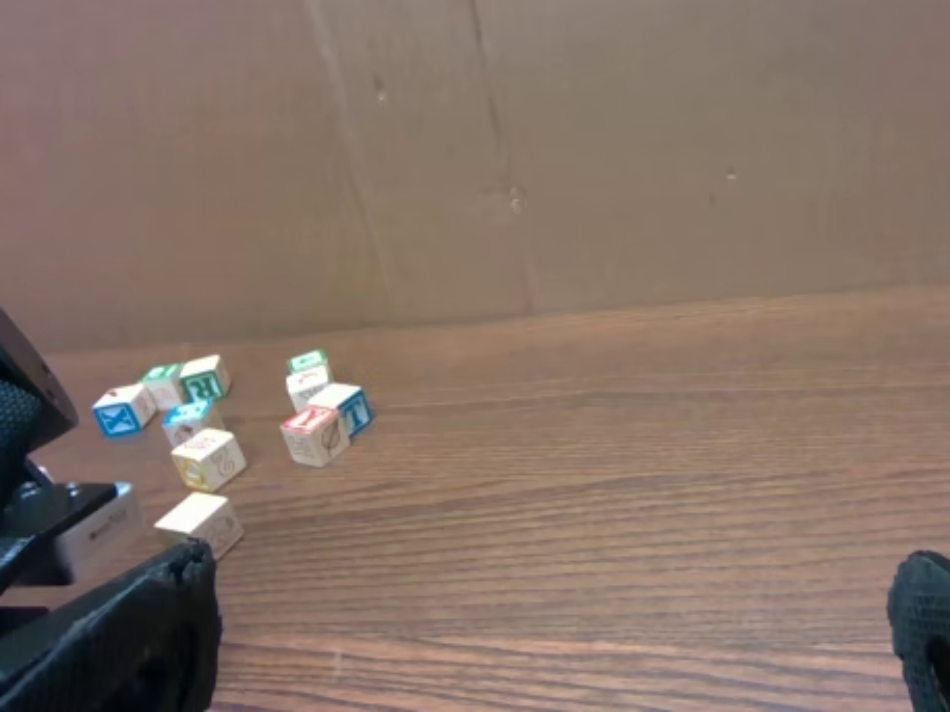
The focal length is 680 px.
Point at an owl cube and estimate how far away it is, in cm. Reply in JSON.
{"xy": [339, 397], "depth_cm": 49.4}
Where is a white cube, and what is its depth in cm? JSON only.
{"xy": [200, 517], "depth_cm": 38.5}
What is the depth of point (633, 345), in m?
0.56
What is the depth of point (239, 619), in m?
0.35
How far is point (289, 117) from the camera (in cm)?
61.3
